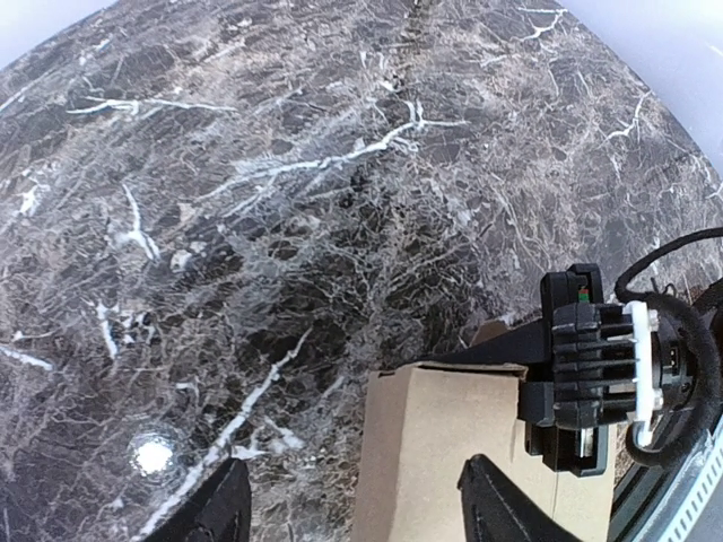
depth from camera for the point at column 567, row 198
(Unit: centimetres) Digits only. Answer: 29.8
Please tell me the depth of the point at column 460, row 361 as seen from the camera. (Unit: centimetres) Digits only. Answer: 16.9
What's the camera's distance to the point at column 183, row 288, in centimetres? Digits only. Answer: 23.6
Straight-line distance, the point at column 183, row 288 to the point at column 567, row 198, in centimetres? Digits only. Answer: 31.2
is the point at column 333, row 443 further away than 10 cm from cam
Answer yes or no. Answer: Yes
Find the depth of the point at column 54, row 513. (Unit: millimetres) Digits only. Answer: 172
